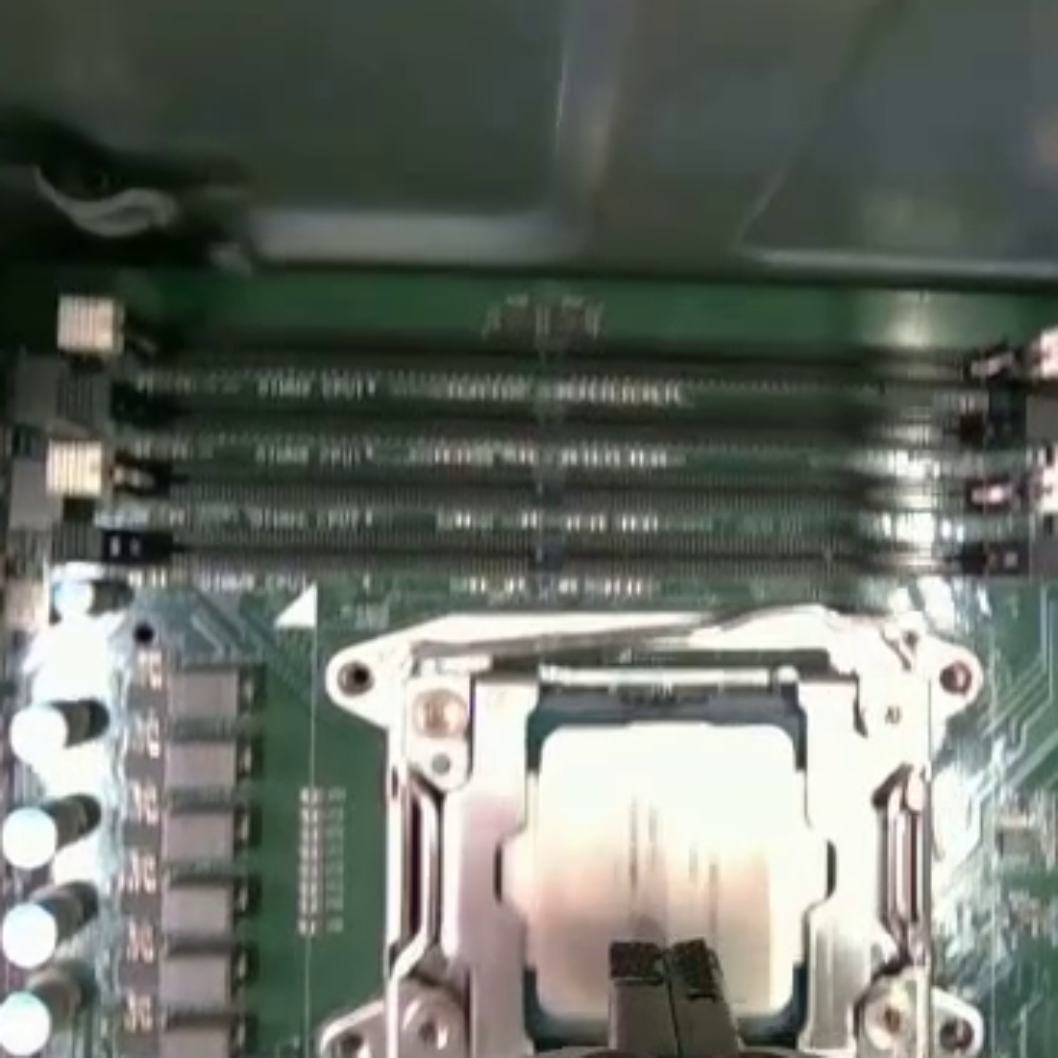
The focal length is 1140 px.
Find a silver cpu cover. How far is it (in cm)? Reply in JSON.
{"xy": [661, 776], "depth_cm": 17.0}
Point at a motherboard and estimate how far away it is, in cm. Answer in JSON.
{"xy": [226, 676], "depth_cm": 16.6}
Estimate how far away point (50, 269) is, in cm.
17.5
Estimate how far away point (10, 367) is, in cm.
17.3
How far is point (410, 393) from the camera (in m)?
0.177
